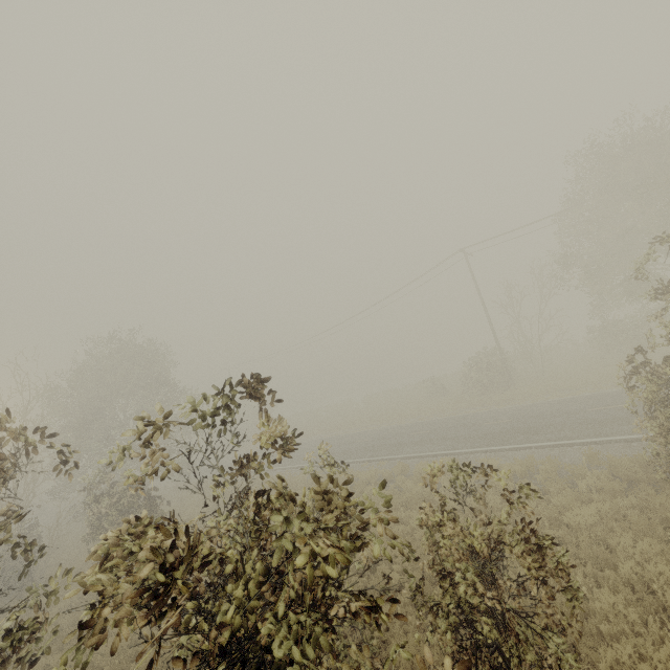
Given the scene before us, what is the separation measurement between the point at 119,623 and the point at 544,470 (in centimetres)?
1311

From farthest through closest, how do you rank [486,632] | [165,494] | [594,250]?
1. [165,494]
2. [594,250]
3. [486,632]

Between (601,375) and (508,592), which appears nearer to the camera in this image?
(508,592)

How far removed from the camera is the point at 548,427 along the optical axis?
603 inches

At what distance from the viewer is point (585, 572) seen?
6.96 m

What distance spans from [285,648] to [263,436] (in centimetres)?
153

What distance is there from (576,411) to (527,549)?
1541cm

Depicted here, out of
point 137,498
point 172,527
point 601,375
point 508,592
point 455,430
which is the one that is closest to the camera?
point 172,527

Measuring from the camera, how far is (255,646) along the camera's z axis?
2484mm

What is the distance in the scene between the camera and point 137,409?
2491 cm

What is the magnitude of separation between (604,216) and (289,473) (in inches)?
1016

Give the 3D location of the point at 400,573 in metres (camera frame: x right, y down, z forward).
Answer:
(1.78, 6.47, 9.09)

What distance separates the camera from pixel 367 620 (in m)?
2.44

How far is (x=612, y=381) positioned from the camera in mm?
19094

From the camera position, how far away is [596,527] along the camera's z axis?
8109 millimetres

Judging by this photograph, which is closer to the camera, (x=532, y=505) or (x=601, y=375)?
(x=532, y=505)

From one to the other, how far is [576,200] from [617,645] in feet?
82.8

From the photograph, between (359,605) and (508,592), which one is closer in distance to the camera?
(359,605)

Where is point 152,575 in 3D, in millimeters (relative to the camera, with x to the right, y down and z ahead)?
(-1741, 2290, 3193)

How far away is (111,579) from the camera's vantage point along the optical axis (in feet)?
9.96

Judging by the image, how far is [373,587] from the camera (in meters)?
3.32

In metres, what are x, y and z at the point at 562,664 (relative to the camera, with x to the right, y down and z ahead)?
(2.50, 3.61, 3.68)
